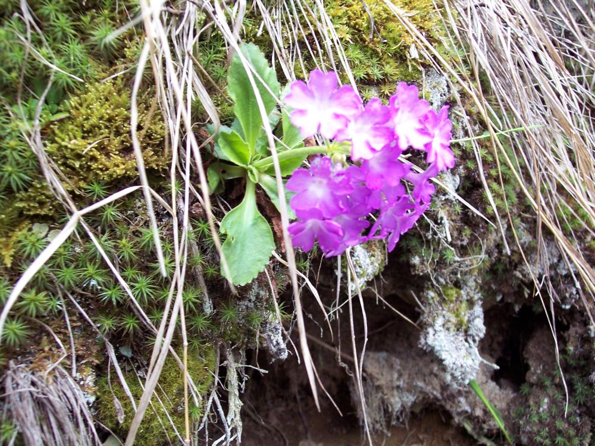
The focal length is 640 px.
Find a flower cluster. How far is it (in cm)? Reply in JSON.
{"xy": [374, 165], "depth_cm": 19.2}
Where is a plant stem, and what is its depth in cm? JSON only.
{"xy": [290, 156], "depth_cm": 22.2}
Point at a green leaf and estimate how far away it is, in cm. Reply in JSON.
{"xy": [247, 92], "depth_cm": 22.8}
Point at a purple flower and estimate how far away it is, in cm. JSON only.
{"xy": [322, 104], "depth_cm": 19.1}
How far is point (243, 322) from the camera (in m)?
0.243
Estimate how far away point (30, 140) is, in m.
0.205
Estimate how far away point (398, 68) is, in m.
0.278
